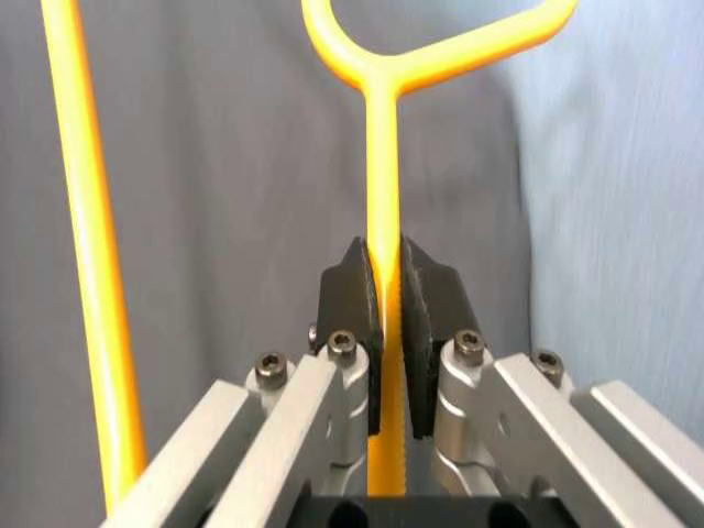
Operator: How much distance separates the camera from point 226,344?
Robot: approximately 18.3 centimeters
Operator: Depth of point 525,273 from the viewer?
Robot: approximately 26.0 centimeters
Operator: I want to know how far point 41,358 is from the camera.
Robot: approximately 16.2 centimeters
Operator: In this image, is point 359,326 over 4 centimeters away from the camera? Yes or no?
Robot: yes
